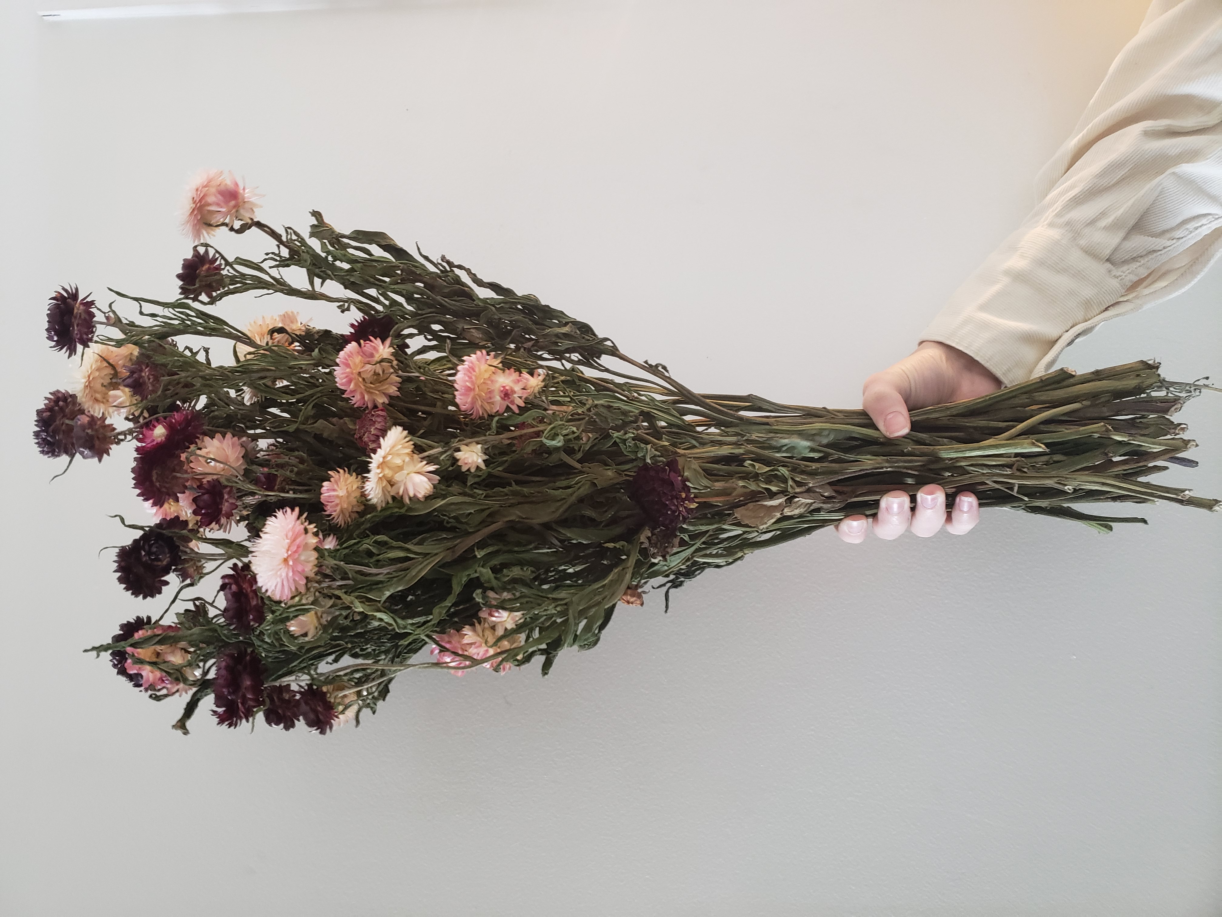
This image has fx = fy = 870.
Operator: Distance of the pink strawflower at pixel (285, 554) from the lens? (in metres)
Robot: 0.374 metres.
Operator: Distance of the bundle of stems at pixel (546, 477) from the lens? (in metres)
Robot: 0.455 metres.
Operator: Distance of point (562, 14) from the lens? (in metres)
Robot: 0.679 metres.
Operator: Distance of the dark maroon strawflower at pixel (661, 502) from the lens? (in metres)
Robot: 0.414 metres.
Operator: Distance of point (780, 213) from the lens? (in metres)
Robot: 0.660 metres.
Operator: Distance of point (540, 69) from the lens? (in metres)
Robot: 0.676 metres.
